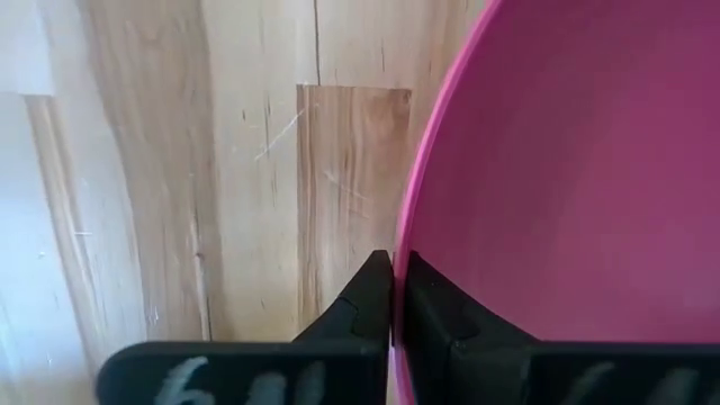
how far apart the spot at pixel x=419, y=55 and the spot at pixel x=263, y=326
I need it in inches. No need to be exact.
5
The spot at pixel x=541, y=155 and the spot at pixel x=671, y=71: distance (inches)? No need to be exact.
2
how far is the spot at pixel x=131, y=215 from the spot at pixel x=591, y=77 in real life
I need it in inches. No need to be exact.
7
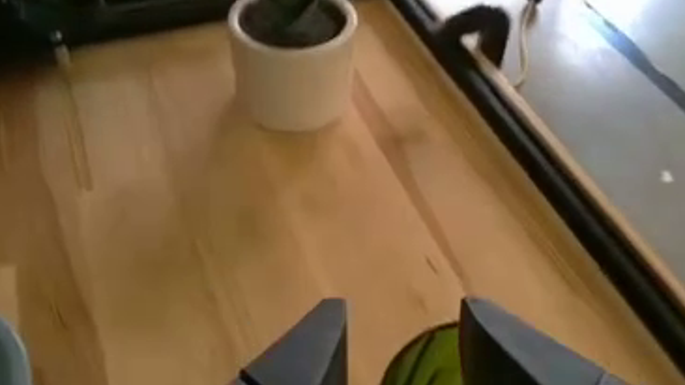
how far apart the spot at pixel x=253, y=382 and the spot at pixel x=605, y=79
I need it in inches. No need to be exact.
84
The spot at pixel x=502, y=45 and the spot at pixel x=19, y=34: distance (inches)? No need to be exact.
16
how far is the spot at pixel x=377, y=88 from the spot at pixel x=296, y=107 in real life
I need it in inches. No need to be exact.
4
